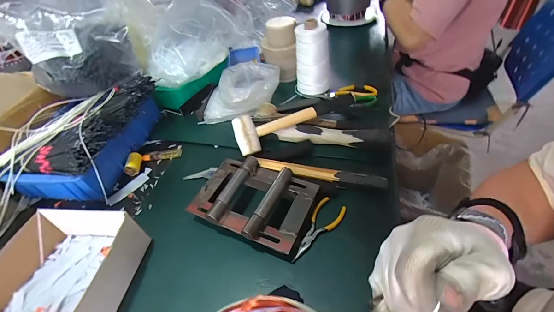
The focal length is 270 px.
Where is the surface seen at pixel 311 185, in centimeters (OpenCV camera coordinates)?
(6.0, 5.0, 46.8)

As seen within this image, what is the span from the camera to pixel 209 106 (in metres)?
0.714

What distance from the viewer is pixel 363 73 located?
1.017 m

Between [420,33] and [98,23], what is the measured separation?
0.859 meters

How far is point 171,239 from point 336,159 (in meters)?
0.340

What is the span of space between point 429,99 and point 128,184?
41.05 inches

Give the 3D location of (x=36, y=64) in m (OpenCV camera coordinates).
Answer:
(-0.490, -0.187, 0.554)

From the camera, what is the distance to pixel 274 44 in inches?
27.98

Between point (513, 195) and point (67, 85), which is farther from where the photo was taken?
point (67, 85)

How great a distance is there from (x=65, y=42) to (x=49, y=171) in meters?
0.273

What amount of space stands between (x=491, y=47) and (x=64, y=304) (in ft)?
4.438

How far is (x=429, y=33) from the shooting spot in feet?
2.600

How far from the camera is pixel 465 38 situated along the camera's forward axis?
0.872 meters

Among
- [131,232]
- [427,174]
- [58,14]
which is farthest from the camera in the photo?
[427,174]

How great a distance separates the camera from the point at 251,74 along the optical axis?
72.1 cm

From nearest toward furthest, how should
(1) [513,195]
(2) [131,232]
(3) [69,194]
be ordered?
(1) [513,195], (2) [131,232], (3) [69,194]

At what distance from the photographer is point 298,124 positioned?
0.575 meters

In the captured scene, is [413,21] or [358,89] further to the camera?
[413,21]

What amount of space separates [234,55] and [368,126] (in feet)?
1.598

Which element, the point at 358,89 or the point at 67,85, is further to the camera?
the point at 358,89

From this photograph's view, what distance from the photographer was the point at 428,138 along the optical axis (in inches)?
39.97

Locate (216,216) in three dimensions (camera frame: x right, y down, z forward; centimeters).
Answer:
(-9.4, 9.4, 42.3)

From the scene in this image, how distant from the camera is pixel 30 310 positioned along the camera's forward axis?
1.272ft
